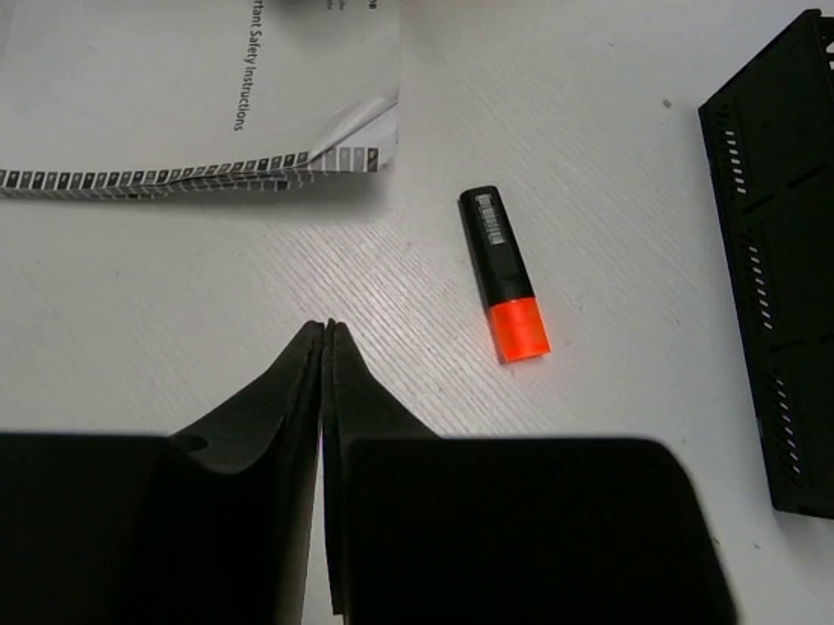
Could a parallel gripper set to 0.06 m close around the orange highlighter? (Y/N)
Y
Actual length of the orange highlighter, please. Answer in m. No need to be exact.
0.10 m
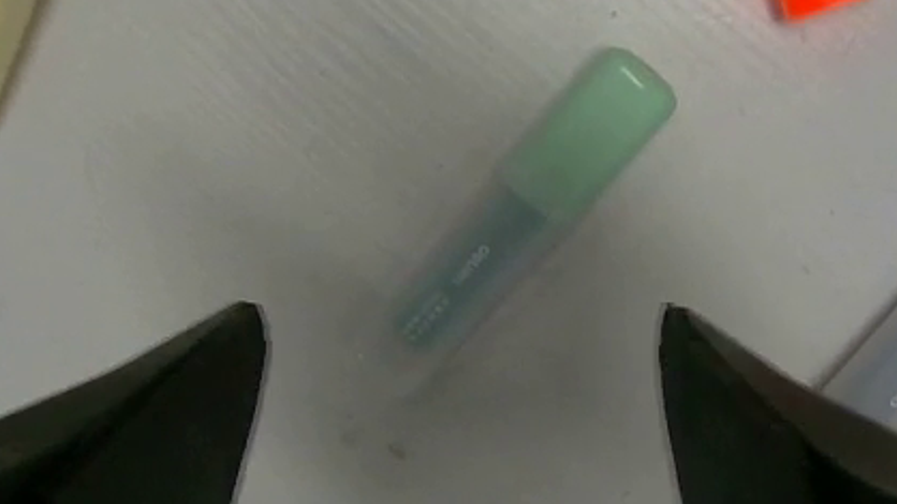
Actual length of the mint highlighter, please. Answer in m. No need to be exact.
0.11 m
